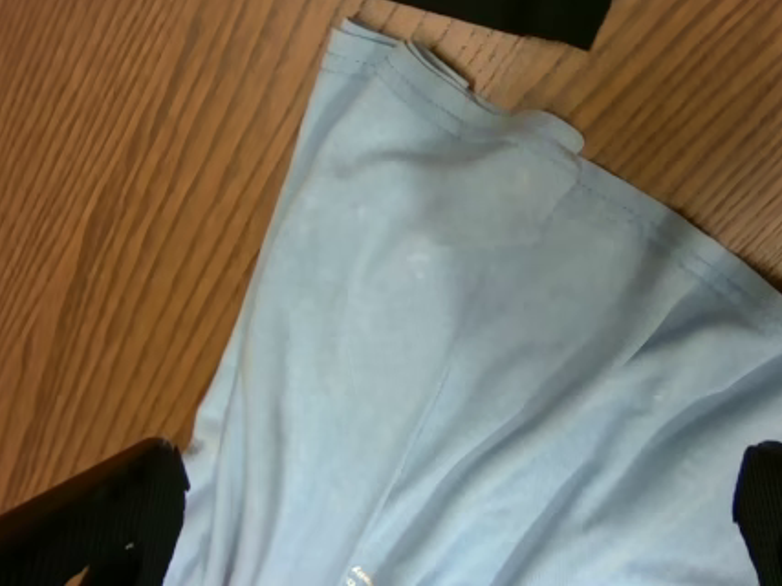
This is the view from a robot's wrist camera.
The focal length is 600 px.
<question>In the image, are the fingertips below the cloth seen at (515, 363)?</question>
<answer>yep</answer>
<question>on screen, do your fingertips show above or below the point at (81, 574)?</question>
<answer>above</answer>
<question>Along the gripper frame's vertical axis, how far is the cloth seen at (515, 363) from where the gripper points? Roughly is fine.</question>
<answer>3 in down</answer>
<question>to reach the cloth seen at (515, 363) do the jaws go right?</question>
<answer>yep</answer>
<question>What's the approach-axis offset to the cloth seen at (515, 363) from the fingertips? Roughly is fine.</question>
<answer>6 in</answer>
